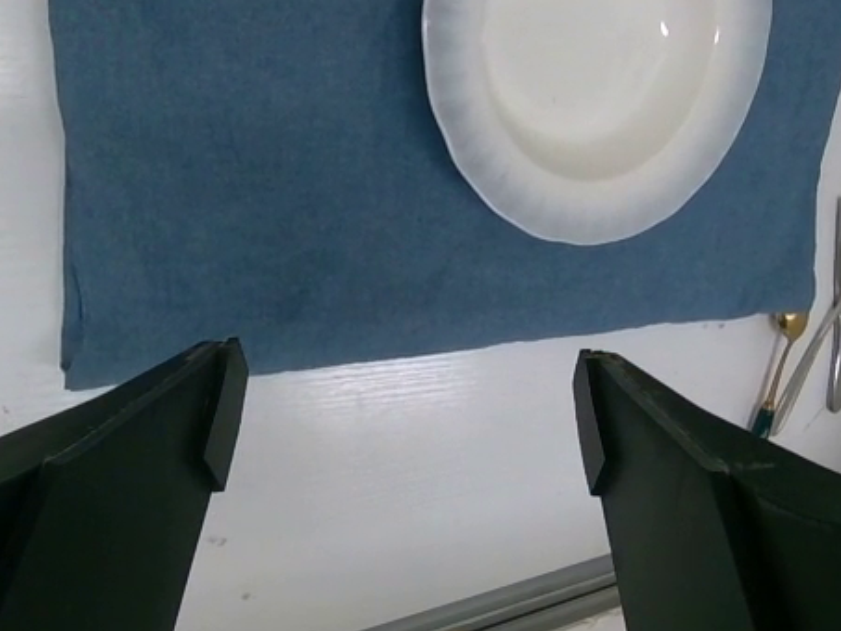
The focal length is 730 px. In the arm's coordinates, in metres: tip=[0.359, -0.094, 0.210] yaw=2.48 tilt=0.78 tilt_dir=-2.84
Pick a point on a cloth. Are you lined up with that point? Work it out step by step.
Cloth: pixel (268, 192)
Where the gripper would land if lowered vertically: (204, 216)
Error right in the image ≈ 0.028 m
Error up in the image ≈ 0.008 m
Image right, in the arm's axes = (cos(yaw), sin(yaw)) = (cos(2.48), sin(2.48)) = (-0.789, 0.614)
Image up, in the arm's axes = (-sin(yaw), cos(yaw)) = (-0.614, -0.789)
Move = error right × image right + error up × image up = 0.028 × (-0.789, 0.614) + 0.008 × (-0.614, -0.789) = (-0.027, 0.011) m
Goal = tip + move = (0.359, -0.094) + (-0.027, 0.011) = (0.332, -0.083) m
Length of the move = √((-0.027)² + 0.011²) = 0.029 m
Lined up (within 0.02 m)? 0.029 ≥ 0.02, so no
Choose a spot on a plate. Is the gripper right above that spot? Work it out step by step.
Plate: pixel (596, 10)
Where the gripper would land if lowered vertically: (204, 216)
Error right in the image ≈ 0.200 m
Error up in the image ≈ 0.091 m
Image right, in the arm's axes = (cos(yaw), sin(yaw)) = (cos(2.48), sin(2.48)) = (-0.789, 0.614)
Image up, in the arm's axes = (-sin(yaw), cos(yaw)) = (-0.614, -0.789)
Move = error right × image right + error up × image up = 0.200 × (-0.789, 0.614) + 0.091 × (-0.614, -0.789) = (-0.214, 0.051) m
Goal = tip + move = (0.359, -0.094) + (-0.214, 0.051) = (0.145, -0.043) m
Length of the move = √((-0.214)² + 0.051²) = 0.220 m
Lined up (within 0.02 m)? 0.220 ≥ 0.02, so no
